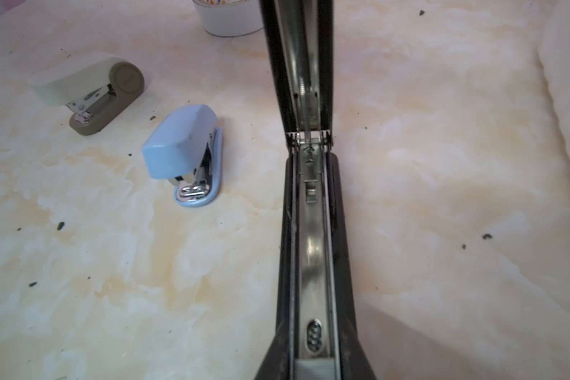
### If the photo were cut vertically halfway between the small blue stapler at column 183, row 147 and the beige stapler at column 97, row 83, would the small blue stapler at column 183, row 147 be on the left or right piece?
right

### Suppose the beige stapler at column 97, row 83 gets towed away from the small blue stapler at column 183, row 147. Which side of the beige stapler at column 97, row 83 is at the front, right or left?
left

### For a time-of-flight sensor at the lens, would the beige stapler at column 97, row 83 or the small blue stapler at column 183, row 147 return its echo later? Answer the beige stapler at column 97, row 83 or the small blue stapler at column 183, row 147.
the beige stapler

